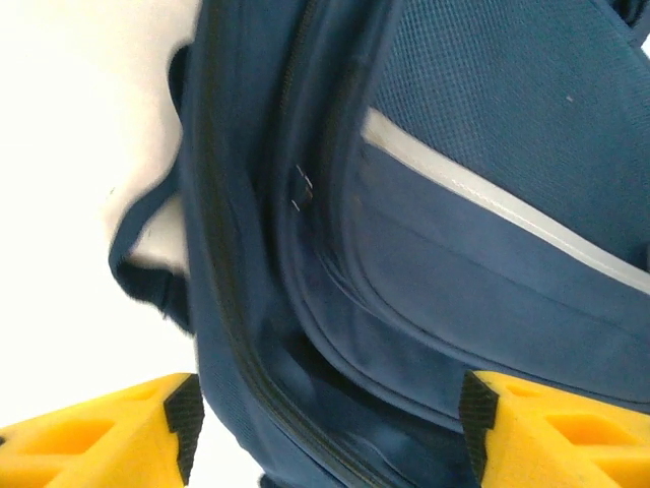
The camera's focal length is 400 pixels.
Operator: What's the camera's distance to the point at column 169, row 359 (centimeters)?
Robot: Approx. 17.5 centimeters.
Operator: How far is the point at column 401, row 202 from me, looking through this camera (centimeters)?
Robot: Approx. 16.1 centimeters.
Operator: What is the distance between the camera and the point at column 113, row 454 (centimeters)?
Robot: Approx. 5.9 centimeters.
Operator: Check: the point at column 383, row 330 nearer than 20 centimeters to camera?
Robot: Yep.
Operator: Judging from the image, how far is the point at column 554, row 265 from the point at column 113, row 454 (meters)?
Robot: Approx. 0.199 meters.
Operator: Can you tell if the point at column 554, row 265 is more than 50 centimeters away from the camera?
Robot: Nope.
